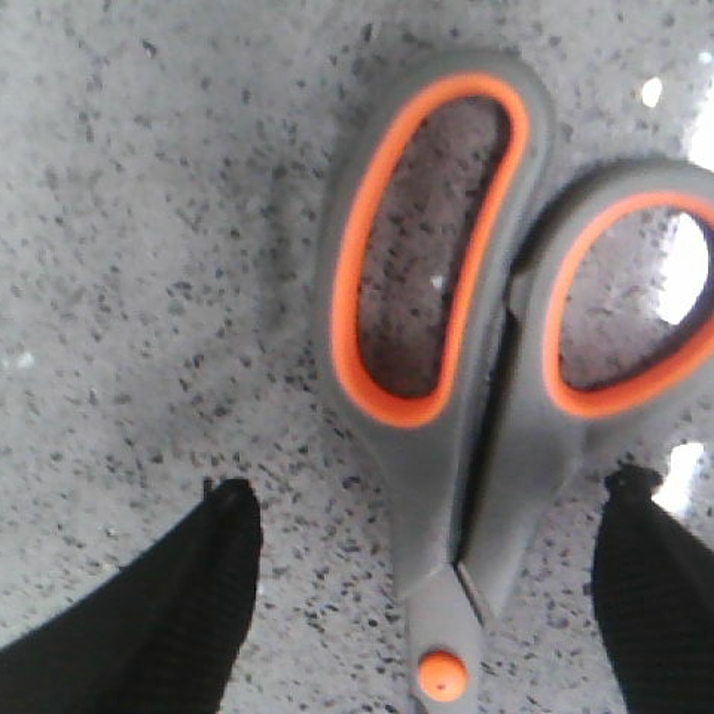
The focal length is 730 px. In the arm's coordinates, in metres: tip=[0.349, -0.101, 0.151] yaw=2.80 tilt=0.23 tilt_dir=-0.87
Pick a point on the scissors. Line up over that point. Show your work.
Scissors: pixel (500, 430)
Spot straight below the gripper: (452, 468)
Error right in the picture ≈ 0.009 m
Error up in the picture ≈ 0.007 m
Picture right, in the arm's axes = (cos(yaw), sin(yaw)) = (cos(2.80), sin(2.80)) = (-0.942, 0.335)
Picture up, in the arm's axes = (-sin(yaw), cos(yaw)) = (-0.335, -0.942)
Move = error right × picture right + error up × picture up = 0.009 × (-0.942, 0.335) + 0.007 × (-0.335, -0.942) = (-0.011, -0.004) m
Target = tip + move = (0.349, -0.101) + (-0.011, -0.004) = (0.338, -0.105) m
Distance to move = √((-0.011)² + (-0.004)²) = 0.012 m
Lined up to begin with (within 0.02 m)? 0.012 < 0.02, so yes
